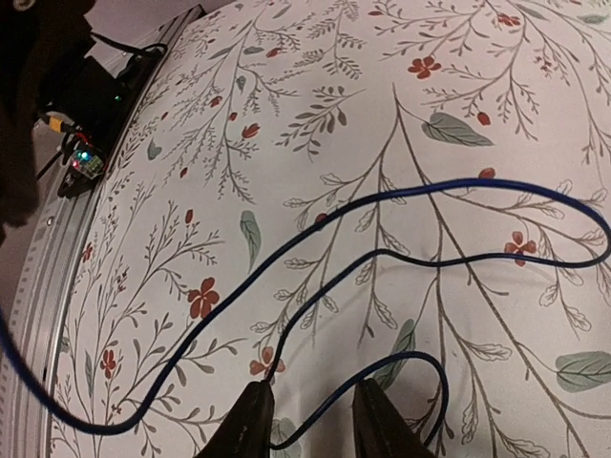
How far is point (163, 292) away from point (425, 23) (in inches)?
8.76

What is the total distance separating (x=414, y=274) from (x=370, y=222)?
2.8 cm

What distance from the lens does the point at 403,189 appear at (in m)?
0.127

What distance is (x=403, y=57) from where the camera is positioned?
0.535 ft

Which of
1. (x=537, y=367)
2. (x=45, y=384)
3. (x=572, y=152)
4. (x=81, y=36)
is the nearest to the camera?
(x=537, y=367)

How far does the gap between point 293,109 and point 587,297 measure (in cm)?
16.7

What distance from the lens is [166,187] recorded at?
0.191m

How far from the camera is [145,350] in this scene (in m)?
0.142

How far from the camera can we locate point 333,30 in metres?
0.203

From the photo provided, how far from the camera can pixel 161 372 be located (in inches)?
4.98

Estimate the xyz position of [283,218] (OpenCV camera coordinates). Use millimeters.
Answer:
(-11, -4, 145)

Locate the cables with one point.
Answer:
(430, 190)

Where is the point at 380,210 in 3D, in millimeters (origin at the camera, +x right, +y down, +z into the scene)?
(29, -7, 128)

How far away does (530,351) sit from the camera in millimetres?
83

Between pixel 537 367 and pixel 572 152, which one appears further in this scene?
pixel 572 152

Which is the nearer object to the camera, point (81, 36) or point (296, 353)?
point (296, 353)

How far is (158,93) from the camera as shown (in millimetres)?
269

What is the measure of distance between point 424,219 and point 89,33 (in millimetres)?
315
